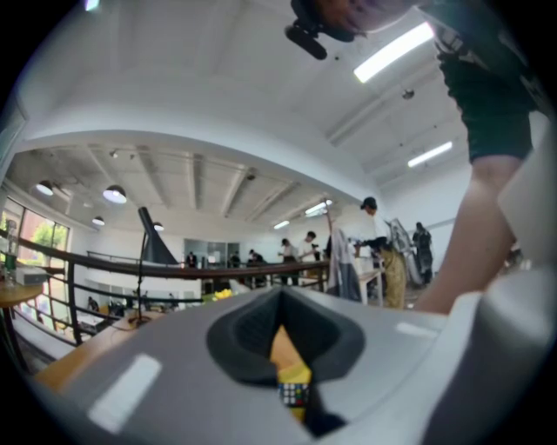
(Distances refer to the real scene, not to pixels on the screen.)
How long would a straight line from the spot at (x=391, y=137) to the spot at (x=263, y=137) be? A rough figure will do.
About 321 centimeters.
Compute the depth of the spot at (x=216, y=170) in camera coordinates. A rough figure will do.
About 351 centimeters.
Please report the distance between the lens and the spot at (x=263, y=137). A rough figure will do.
About 152 centimeters.
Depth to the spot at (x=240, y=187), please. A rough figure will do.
About 422 centimeters.
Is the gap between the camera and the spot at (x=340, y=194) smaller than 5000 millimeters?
Yep.
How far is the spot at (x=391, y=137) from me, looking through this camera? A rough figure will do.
About 232 centimeters.
